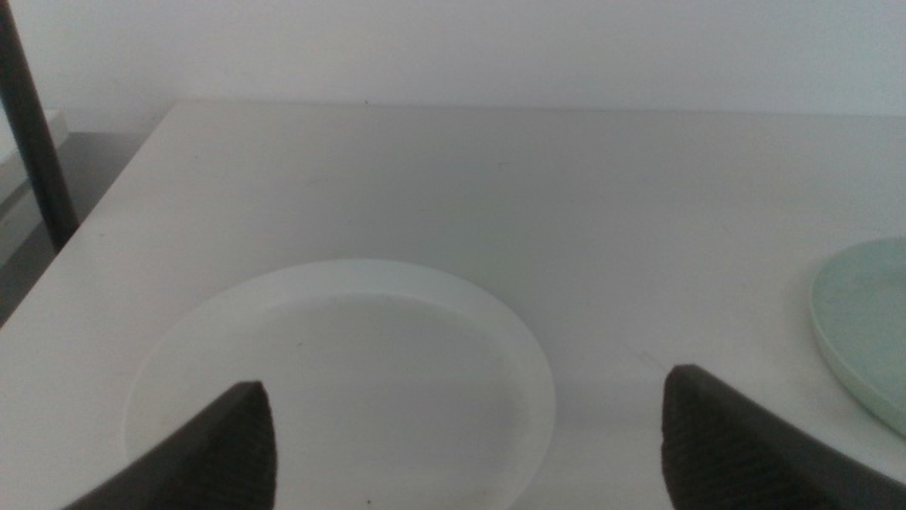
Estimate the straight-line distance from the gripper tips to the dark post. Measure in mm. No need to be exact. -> Approximately 377 millimetres.
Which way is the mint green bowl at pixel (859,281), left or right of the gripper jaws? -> Right.
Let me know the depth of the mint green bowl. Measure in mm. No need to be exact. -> Approximately 417 millimetres.
